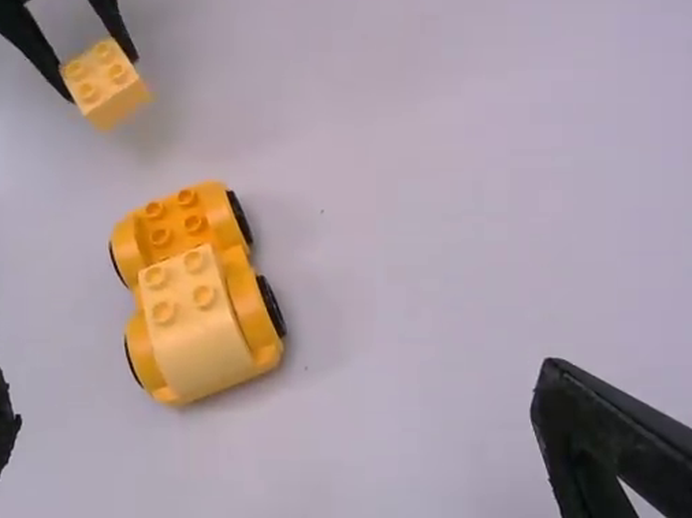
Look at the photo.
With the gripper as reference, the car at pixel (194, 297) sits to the left.
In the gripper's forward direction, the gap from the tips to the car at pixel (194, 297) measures four inches.
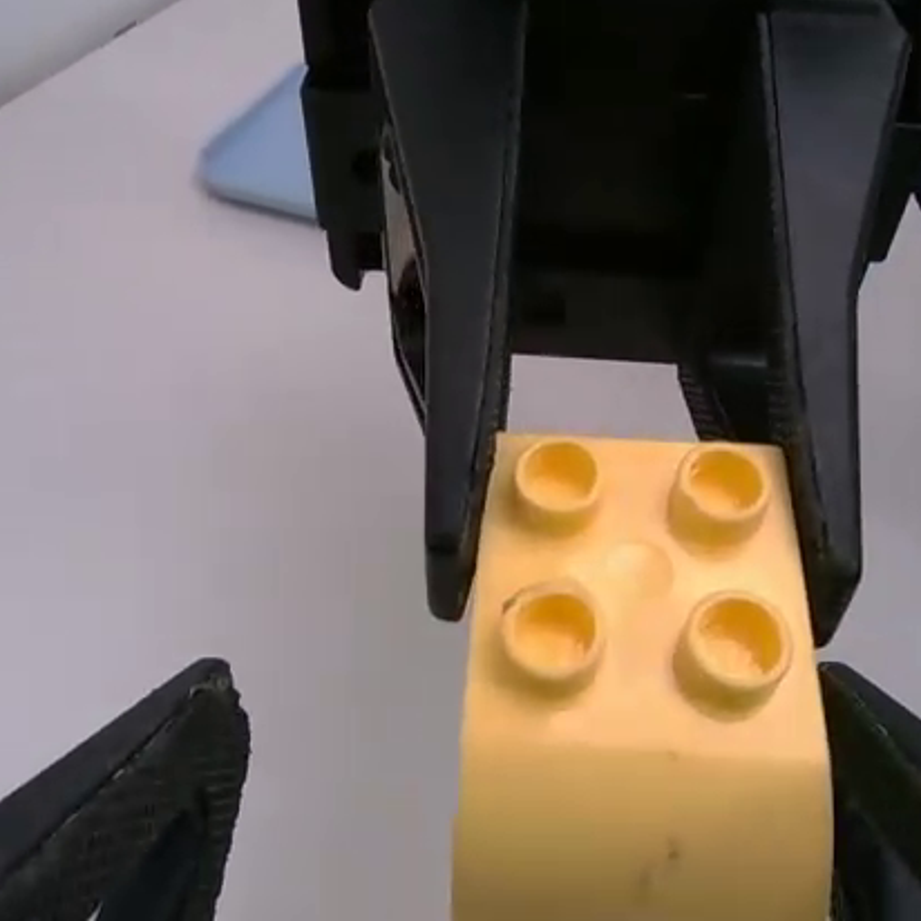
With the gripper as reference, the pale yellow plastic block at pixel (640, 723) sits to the right.
